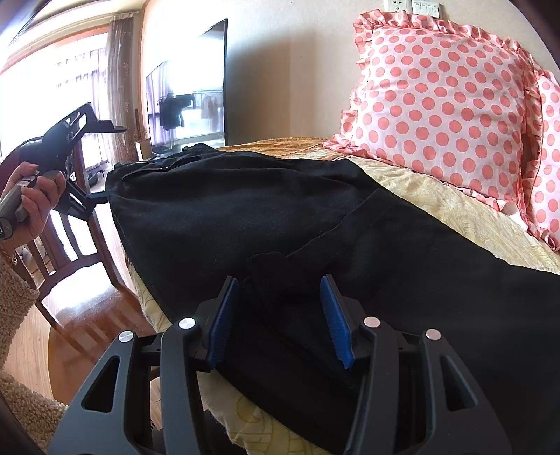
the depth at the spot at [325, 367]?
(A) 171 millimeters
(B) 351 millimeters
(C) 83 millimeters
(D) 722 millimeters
(C)
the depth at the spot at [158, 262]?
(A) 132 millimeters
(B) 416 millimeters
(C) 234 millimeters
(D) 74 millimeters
(A)
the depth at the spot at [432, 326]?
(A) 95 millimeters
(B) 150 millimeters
(A)
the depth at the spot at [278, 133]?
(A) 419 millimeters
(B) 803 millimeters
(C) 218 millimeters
(B)
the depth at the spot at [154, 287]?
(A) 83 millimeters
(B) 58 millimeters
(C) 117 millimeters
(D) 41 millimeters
(C)
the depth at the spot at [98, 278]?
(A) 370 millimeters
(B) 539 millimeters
(B)
